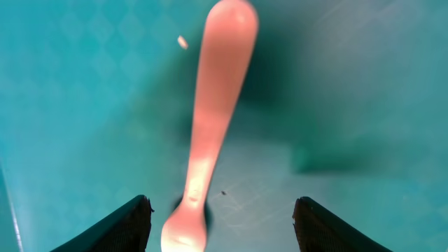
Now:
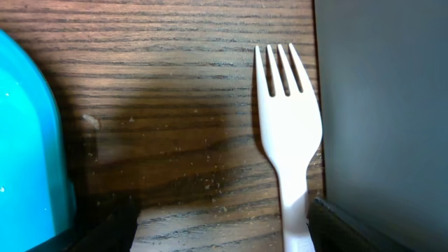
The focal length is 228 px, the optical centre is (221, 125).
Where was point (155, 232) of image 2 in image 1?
out of view
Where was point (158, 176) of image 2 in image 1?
out of view
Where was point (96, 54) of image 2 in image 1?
out of view
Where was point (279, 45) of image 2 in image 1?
out of view
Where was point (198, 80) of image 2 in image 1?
out of view
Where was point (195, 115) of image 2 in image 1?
out of view
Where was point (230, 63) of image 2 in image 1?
out of view
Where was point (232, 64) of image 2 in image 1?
out of view
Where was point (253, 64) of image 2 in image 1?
out of view
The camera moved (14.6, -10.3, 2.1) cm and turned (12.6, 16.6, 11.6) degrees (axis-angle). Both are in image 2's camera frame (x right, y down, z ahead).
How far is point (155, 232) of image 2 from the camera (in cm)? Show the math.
In image 1: out of view, so can't triangulate
Estimated depth ≈ 9.8 cm
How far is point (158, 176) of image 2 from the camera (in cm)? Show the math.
In image 1: out of view, so can't triangulate
Estimated depth ≈ 9.7 cm
